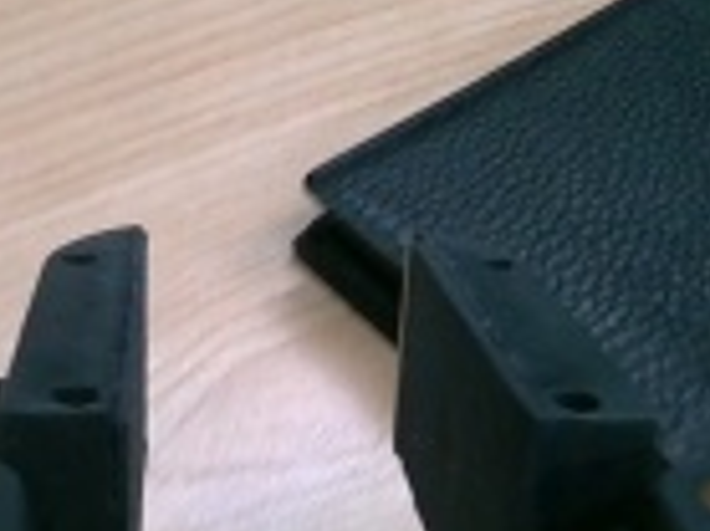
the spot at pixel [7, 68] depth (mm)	209
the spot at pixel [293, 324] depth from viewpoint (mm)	180
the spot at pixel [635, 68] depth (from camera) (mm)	222
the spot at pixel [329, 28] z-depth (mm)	234
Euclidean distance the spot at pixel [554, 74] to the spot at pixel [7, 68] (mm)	104
